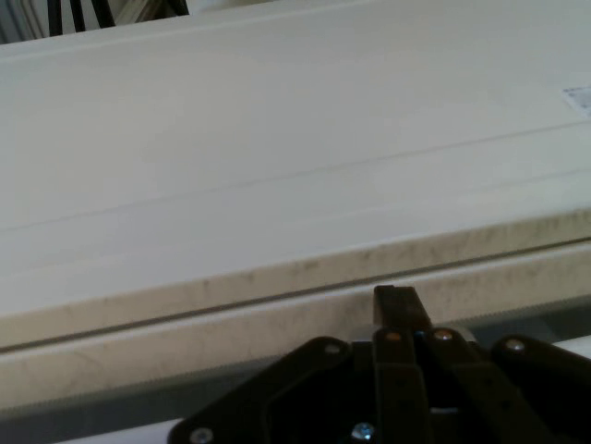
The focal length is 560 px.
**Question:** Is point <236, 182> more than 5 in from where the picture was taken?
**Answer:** yes

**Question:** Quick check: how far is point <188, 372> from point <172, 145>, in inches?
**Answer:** Looks like 4.7 in.

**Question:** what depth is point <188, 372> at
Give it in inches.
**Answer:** Looks like 8.9 in.

